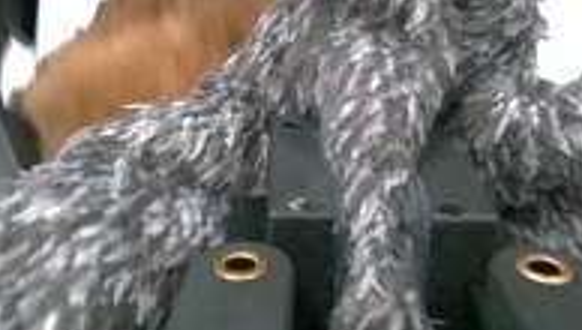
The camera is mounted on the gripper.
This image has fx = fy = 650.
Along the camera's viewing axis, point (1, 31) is 13.8cm out.
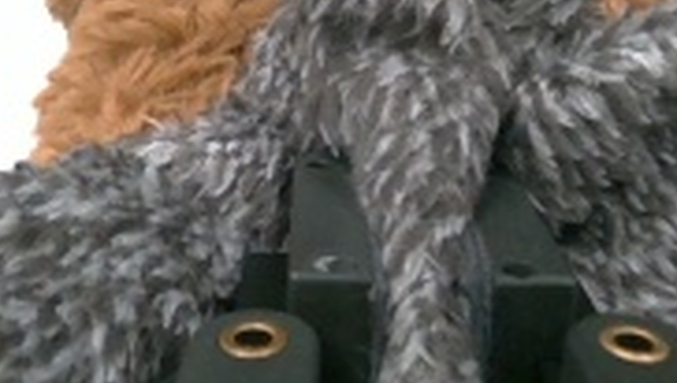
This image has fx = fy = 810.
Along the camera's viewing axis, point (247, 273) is 8.8cm out.
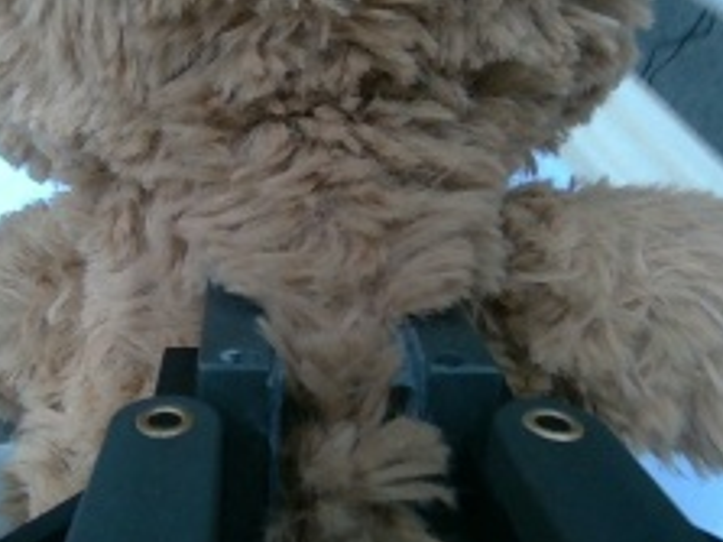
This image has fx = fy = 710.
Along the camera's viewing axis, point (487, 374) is 8.3cm out.
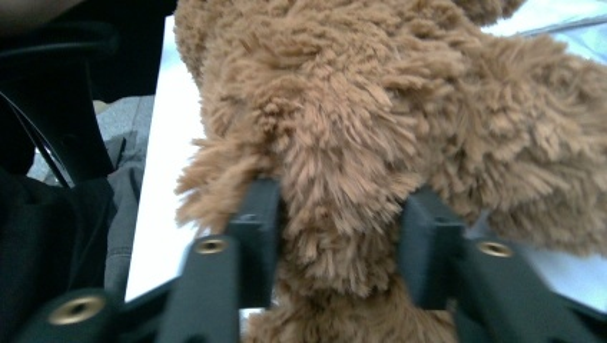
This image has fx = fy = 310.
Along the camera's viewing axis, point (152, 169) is 24.0cm out.
